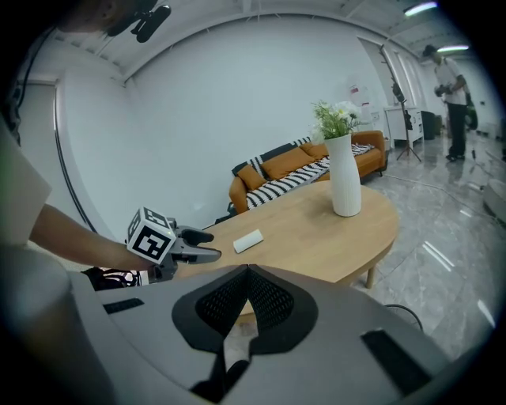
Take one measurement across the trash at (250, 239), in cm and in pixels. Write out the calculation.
Real size ≈ 10.5 cm
Edges: (234, 248), (262, 234)
Size in pixels = √((262 − 234)² + (248 − 234)²) = 31 px
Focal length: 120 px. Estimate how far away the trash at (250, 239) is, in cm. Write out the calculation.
Depth = focal length × real size ÷ size in pixels = 120 × 10.5 ÷ 31 = 40.6 cm
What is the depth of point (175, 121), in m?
1.185
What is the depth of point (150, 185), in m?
1.436
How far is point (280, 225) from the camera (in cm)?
44.5
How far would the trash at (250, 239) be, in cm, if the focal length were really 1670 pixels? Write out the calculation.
Depth = focal length × real size ÷ size in pixels = 1670 × 10.5 ÷ 31 = 565.6 cm
